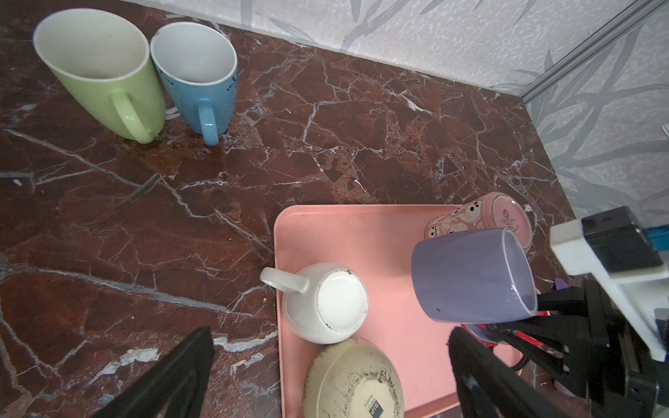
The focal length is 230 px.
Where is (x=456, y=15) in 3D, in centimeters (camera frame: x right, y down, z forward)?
(26.1, -38.2, 49.5)

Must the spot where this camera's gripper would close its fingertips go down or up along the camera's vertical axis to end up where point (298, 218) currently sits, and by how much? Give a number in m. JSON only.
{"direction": "up", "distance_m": 0.036}

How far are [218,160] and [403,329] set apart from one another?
343 millimetres

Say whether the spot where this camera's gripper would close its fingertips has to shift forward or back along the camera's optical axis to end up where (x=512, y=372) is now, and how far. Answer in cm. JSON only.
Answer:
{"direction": "back", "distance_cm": 2.5}

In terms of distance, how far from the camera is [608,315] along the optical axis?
0.611ft

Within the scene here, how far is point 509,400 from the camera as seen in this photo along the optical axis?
0.06 meters

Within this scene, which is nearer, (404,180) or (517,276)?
(517,276)

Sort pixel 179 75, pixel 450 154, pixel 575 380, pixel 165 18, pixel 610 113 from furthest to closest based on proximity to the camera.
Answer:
1. pixel 610 113
2. pixel 450 154
3. pixel 165 18
4. pixel 179 75
5. pixel 575 380

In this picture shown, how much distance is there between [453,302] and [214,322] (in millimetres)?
254

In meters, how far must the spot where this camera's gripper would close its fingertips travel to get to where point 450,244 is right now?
0.19

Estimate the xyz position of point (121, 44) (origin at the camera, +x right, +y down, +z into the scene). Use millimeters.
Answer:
(-227, -164, 251)

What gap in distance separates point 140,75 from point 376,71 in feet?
1.40

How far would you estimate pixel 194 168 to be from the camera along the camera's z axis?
313 mm

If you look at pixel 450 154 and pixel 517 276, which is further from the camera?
pixel 450 154

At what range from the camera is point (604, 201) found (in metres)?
0.58

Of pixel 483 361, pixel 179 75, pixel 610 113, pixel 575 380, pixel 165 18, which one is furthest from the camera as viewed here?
pixel 610 113

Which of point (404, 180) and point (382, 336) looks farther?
point (404, 180)

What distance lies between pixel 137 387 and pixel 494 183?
2.045ft

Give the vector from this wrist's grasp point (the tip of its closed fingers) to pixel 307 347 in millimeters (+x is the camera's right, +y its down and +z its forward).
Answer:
(-31, 109, 190)

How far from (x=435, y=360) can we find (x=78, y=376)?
40.4 cm

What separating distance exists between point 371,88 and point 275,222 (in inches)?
13.34

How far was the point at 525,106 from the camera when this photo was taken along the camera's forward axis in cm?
73.6

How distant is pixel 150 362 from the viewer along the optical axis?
0.772 ft

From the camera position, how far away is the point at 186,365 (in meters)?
0.08

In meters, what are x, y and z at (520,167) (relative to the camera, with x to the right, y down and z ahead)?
(0.461, -0.093, 0.578)

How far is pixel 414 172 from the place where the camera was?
448 millimetres

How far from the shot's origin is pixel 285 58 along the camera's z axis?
0.43m
